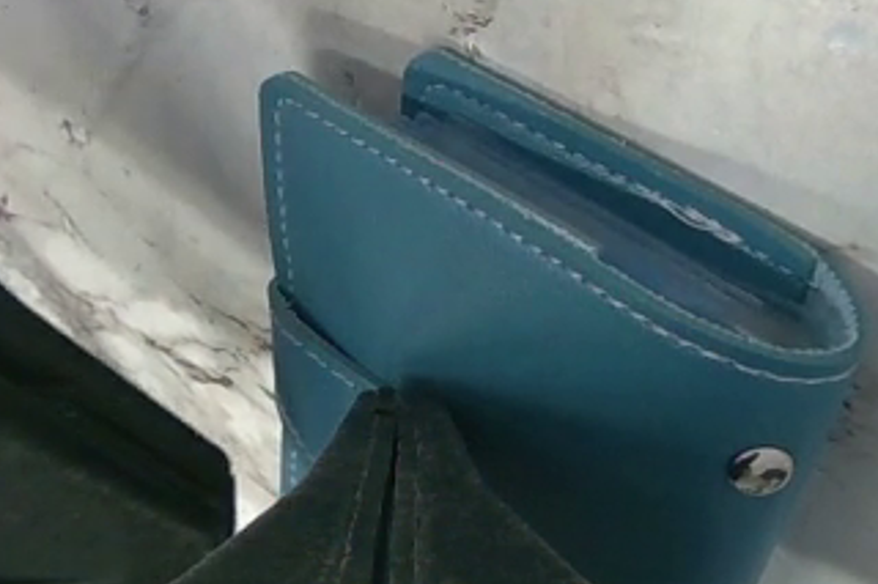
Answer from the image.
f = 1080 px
In this image, the depth of the card holder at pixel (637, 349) is roughly 11.3 cm.
The horizontal offset in the image from the tool tip to the silver snap is 3.7 cm right.
The lateral shift required before the jaws line up with the card holder is 2.5 cm right.
